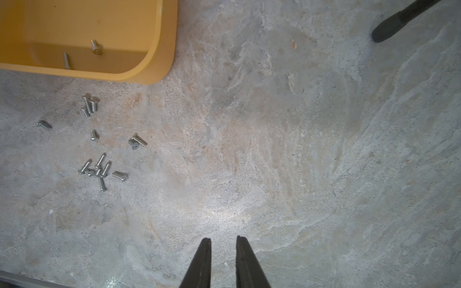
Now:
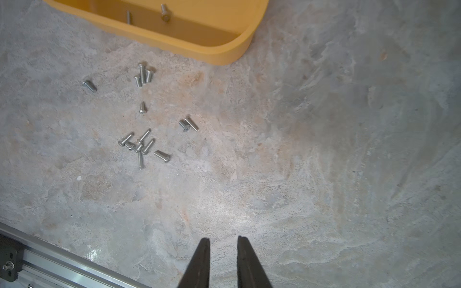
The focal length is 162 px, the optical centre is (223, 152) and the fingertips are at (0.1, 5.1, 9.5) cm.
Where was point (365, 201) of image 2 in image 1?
[310, 179]
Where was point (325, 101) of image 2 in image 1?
[253, 96]
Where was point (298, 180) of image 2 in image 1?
[245, 173]
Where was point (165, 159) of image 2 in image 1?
[122, 178]
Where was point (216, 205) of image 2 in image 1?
[177, 211]
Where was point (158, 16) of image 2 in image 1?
[91, 51]
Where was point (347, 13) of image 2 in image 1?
[253, 15]
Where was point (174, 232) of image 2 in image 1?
[145, 245]
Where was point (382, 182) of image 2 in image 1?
[320, 159]
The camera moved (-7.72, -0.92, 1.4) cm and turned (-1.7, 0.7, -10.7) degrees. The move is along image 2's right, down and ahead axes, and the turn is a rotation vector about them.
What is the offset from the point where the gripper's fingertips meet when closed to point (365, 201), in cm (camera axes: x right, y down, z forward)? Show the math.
In image 1: (310, 179)
Lens distortion: small
Corrected for the turn = (310, 179) rotated by (1.7, -0.7, 10.7) degrees = (301, 189)
Parallax in x = 301 - 365 = -64 px
Pixels from centre = 301 - 223 = 78 px
Depth = (focal length · move right - pixels from centre · move ahead) / parallax = (162 · (-7.72) - 78 · 1.4) / (-64) = (-1250.64 - 109.2) / (-64) = -1359.84 / (-64) = 21.2 cm
Right of the camera ≈ 18.6 cm
Down from the camera ≈ 5.9 cm
From the fingertips = (right, down, depth) - fingertips = (18.6, 5.9, 21.2) - (0.1, 5.1, 9.5) = (18.5, 0.8, 11.7) cm
Would the fingertips close on that exact spot? no
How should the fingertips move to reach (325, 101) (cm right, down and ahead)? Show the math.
In image 1: (253, 96)
Lens distortion: small
Corrected for the turn = (253, 96) rotated by (1.7, -0.7, 10.7) degrees = (262, 97)
Parallax in x = 262 - 325 = -63 px
Pixels from centre = 262 - 223 = 39 px
Depth = (focal length · move right - pixels from centre · move ahead) / parallax = (162 · (-7.72) - 39 · 1.4) / (-63) = (-1250.64 - 54.6) / (-63) = -1305.24 / (-63) = 20.7 cm
Right of the camera ≈ 13.1 cm
Down from the camera ≈ -6.0 cm
From the fingertips = (right, down, depth) - fingertips = (13.1, -6.0, 20.7) - (0.1, 5.1, 9.5) = (13.0, -11.1, 11.2) cm
Would the fingertips close on that exact spot? no
